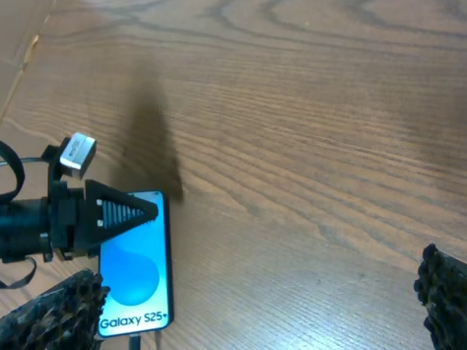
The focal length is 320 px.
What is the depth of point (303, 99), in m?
0.343
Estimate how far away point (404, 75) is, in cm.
29.7
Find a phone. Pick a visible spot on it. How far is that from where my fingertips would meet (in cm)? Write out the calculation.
Where the fingertips would meet: at (246, 288), depth ≈ 9.5 cm
Phone: at (135, 256), depth ≈ 35.2 cm
Ahead = object depth - fingertip depth = 35.2 - 9.5 = 25.7 cm
Right of the fingertips ≈ -12.3 cm
Down from the fingertips ≈ 6.0 cm
Total distance = sqrt(ahead^2 + right^2 + down^2) = sqrt(25.7^2 + (-12.3)^2 + 6.0^2) = 29.1 cm
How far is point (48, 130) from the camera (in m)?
0.586
